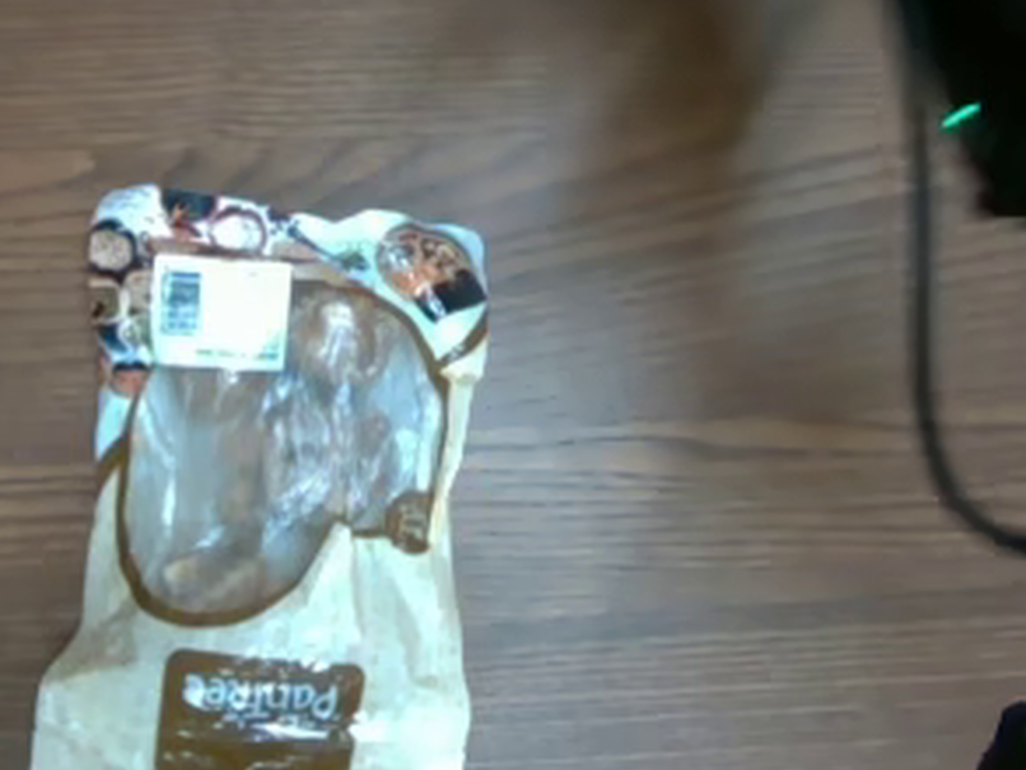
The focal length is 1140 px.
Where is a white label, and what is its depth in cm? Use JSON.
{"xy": [218, 295], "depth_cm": 41.0}
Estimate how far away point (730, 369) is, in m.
0.455
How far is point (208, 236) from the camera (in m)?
0.418
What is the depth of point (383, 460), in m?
0.426
